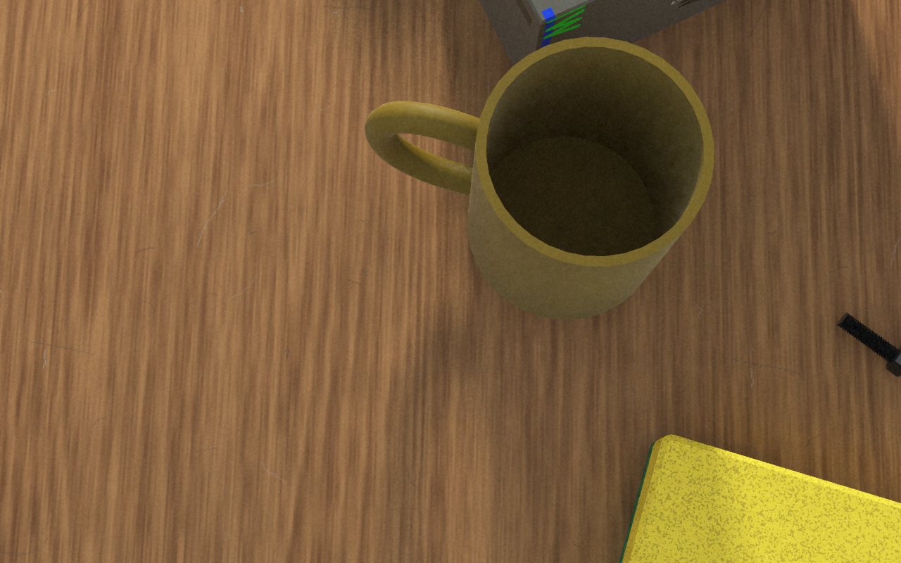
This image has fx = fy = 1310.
Query: Please tell me whether the bolt seen at (873, 342) or pixel (464, 132) is farther from the camera.
Result: bolt seen at (873, 342)
Query: Quick check: how far is the mug seen at (567, 171) from the bolt seen at (873, 342)? In centimeters, please.
Result: 12.1
Query: distance camera the mug seen at (567, 171)
In centimeters, please.
Result: 46.2
Query: What depth does the camera see pixel (871, 338) at? In centimeters, please.
Result: 44.9
Query: From the camera, how far is pixel (602, 116)? In centimeters, please.
Result: 43.8
Query: What's the z-distance of pixel (399, 169) from the camera? In centimeters, please.
Result: 43.6
Query: Estimate the distance that separates pixel (399, 169) and pixel (464, 132). In centimeters, please.
Result: 5.3
